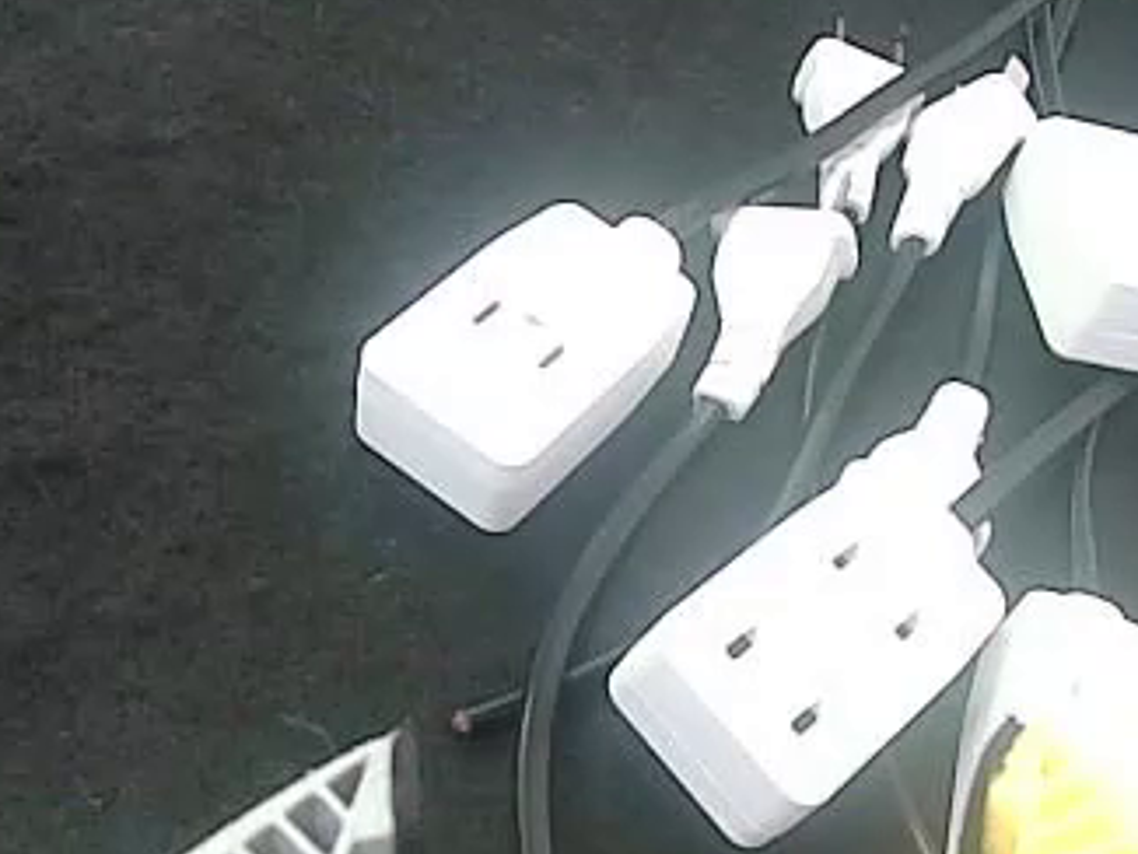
Using column numbers that increase to the right, is the column of the single socket block at (526, 365) the smaller number compared with the double socket block at (814, 663)? -> yes
Suppose the picture is mirrored top-to-bottom. Is the double socket block at (814, 663) then to the left or right of the single socket block at (526, 365)? -> right
